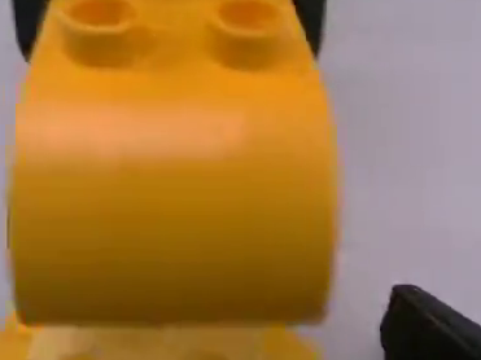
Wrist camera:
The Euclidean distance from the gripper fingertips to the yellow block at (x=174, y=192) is 5.4 centimeters.
